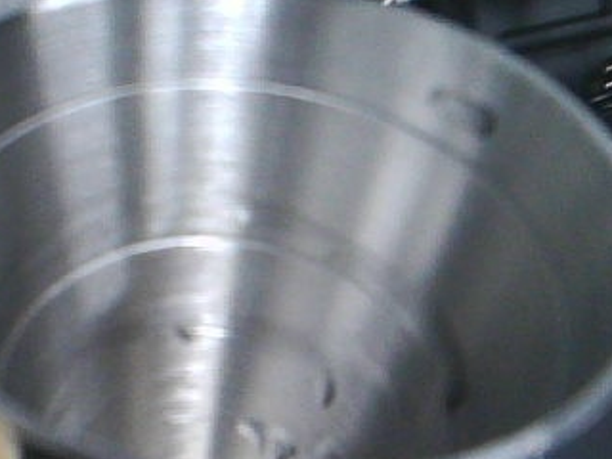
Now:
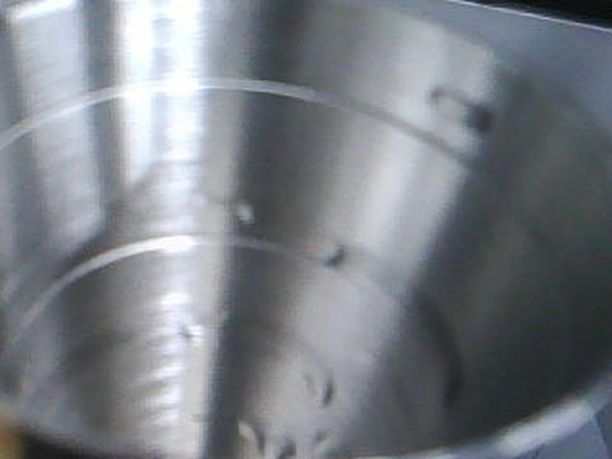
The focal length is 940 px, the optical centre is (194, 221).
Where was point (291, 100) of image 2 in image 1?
moved
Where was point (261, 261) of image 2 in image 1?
moved
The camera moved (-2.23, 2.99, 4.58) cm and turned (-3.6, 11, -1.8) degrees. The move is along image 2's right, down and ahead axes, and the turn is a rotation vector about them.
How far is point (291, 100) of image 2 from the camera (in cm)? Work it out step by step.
Match in image 1: it moved, so can't triangulate
Depth by eye ~ 10.4 cm
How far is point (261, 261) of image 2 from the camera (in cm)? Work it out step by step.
Match in image 1: it moved, so can't triangulate
Depth by eye ~ 11.5 cm
